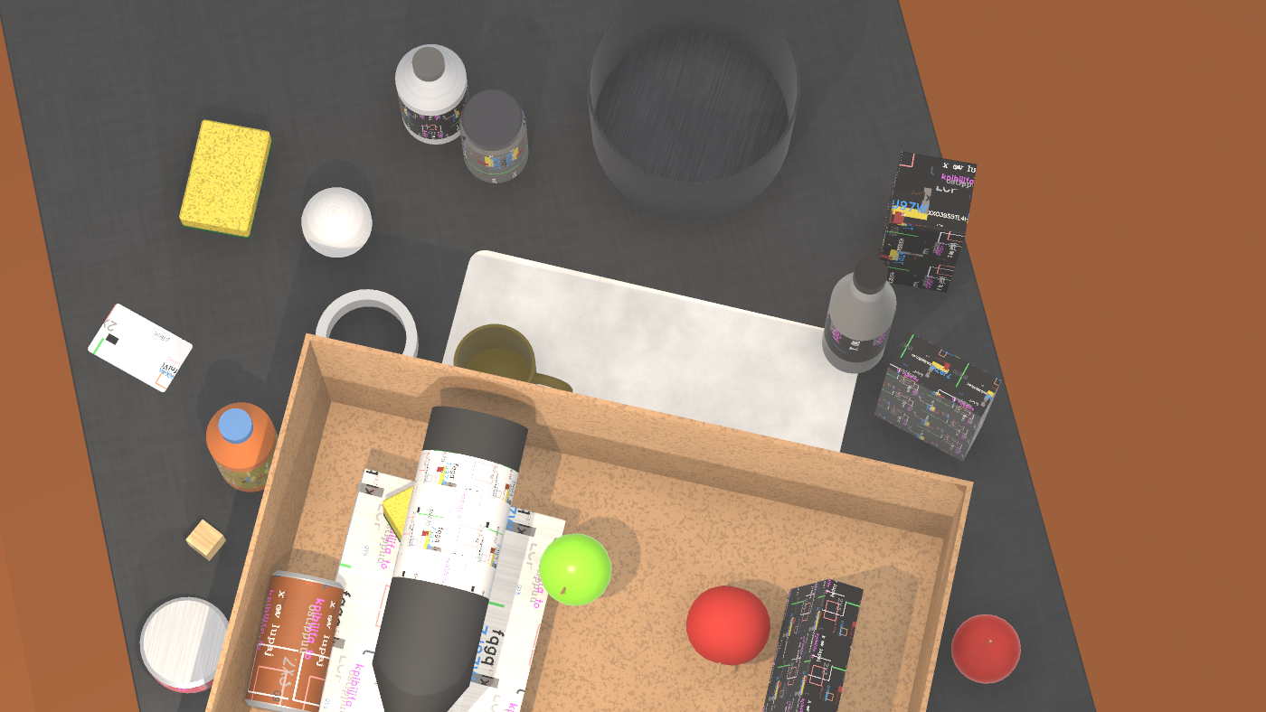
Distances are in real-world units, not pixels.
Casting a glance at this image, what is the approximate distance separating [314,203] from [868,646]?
0.665 meters

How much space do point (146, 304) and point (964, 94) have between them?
1299mm

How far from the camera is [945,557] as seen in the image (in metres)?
2.973

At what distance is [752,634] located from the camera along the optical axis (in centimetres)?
299.2

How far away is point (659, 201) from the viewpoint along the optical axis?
3.130 meters

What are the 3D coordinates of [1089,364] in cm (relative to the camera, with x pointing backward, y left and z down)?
(-397.8, -55.0, 1.0)

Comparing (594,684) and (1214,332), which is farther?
(1214,332)

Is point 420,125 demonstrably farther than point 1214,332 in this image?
No

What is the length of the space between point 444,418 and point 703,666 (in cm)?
36.0

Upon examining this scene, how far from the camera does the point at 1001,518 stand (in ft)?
10.146

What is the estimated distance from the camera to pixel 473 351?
10.211 feet

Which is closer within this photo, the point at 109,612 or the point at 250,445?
the point at 250,445

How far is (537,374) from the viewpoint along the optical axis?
10.038 ft

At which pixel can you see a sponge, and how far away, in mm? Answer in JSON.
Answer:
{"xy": [225, 179], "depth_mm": 3150}

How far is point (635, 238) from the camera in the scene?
3164 millimetres

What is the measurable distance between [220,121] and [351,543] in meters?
0.465

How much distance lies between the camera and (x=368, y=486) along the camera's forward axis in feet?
9.896

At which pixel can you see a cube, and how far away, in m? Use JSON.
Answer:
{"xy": [205, 539], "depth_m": 3.060}

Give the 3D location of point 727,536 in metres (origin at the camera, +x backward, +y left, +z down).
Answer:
(-3.084, -0.088, 0.169)
